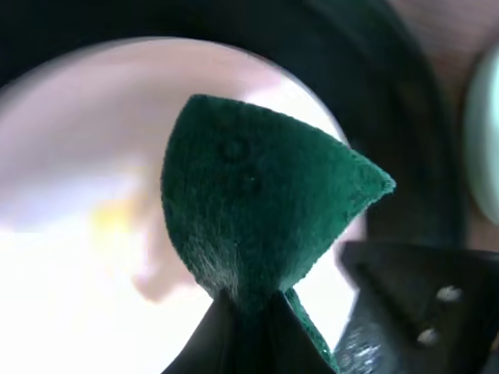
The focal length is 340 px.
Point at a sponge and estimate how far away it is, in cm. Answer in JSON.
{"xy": [258, 197], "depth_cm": 8.3}
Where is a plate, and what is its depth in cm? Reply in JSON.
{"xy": [38, 208], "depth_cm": 12.9}
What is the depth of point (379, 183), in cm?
9.2
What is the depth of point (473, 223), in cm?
29.9
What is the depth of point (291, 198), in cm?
8.4
